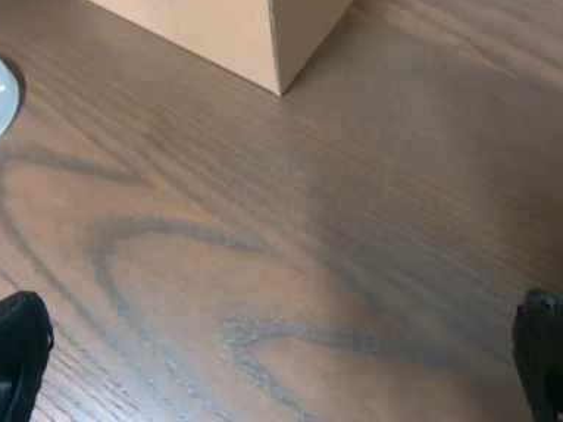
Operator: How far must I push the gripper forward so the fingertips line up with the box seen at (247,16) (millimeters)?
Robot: Looks like 194 millimeters.
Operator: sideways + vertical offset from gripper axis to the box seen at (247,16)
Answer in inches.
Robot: It's 0.7 inches left and 1.3 inches up in the gripper's frame.
